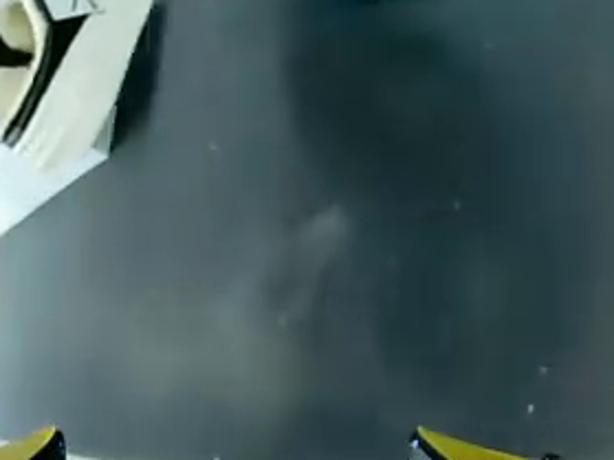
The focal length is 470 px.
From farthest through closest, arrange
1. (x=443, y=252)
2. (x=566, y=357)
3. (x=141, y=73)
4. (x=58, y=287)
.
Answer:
(x=141, y=73) > (x=58, y=287) > (x=443, y=252) > (x=566, y=357)

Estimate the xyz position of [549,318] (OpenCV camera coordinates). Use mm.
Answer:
(137, 45, 232)

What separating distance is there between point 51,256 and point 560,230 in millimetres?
589

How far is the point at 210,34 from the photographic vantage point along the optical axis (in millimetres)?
521

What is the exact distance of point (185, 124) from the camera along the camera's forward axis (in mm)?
481

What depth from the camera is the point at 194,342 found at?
367 millimetres

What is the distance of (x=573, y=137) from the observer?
0.837 feet

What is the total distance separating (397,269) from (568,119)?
0.15 metres

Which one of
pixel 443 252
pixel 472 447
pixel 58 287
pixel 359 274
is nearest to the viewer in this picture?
pixel 472 447

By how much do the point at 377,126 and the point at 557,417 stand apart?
232mm

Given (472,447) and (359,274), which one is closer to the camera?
(472,447)

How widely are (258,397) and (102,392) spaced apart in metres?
0.20

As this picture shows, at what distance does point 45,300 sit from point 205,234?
0.989 ft

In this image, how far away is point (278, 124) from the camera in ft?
1.31

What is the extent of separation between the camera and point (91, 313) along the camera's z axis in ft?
1.53

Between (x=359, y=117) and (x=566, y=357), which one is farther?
(x=359, y=117)

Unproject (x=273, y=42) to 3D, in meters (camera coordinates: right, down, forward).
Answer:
(-0.029, -0.190, 0.445)

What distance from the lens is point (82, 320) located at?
47.3 centimetres

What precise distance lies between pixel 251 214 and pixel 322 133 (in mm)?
87

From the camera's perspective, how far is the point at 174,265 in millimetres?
412

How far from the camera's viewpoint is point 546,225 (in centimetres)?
24.9

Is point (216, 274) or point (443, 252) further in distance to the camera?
point (216, 274)

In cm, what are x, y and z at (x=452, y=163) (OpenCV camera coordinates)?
(9.6, -4.5, 29.7)
